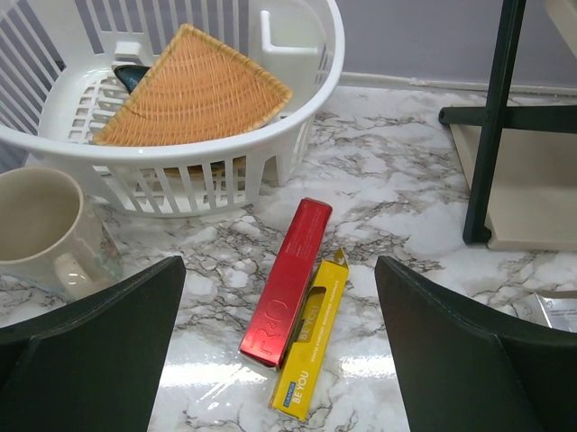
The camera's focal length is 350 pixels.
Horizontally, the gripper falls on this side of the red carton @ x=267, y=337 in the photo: right
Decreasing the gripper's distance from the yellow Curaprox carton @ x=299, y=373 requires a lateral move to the right.
